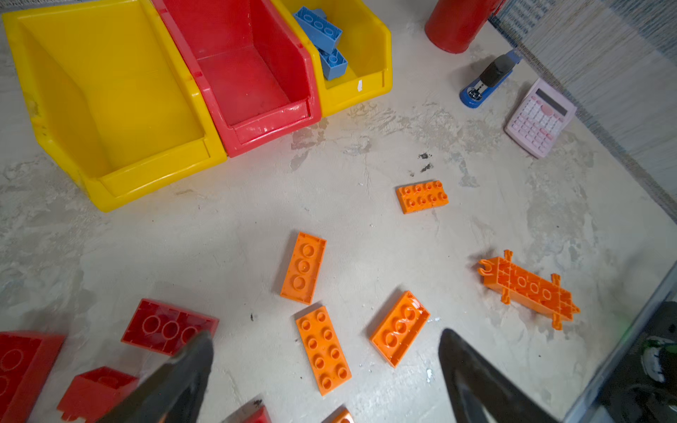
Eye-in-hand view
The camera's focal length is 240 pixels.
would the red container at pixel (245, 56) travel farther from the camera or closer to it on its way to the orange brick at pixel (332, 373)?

closer

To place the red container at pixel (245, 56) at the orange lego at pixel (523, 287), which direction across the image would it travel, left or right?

right

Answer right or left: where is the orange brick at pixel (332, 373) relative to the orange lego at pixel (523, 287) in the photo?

left

